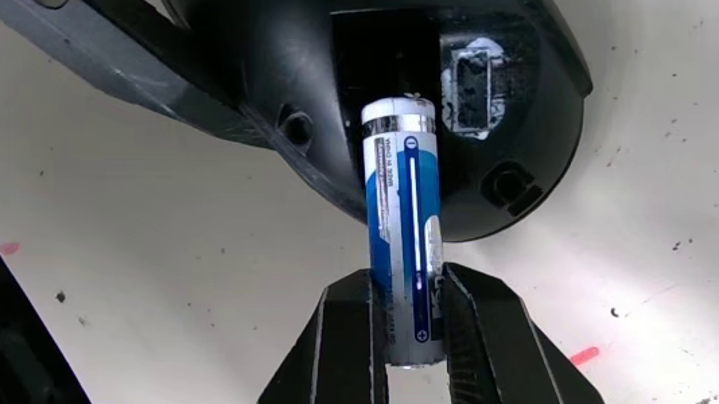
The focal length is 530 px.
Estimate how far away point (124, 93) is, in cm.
10.0
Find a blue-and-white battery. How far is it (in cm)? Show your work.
Pixel: (399, 125)
Edges: (397, 99), (413, 365)
Apparent size = √((413 - 397)² + (365 - 99)²) = 266 px
Actual size ≈ 4.6 cm
Depth = focal length · actual size / apparent size = 530 · 4.6 / 266 = 9.2 cm
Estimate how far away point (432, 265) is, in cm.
9.2
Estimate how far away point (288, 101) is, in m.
0.099
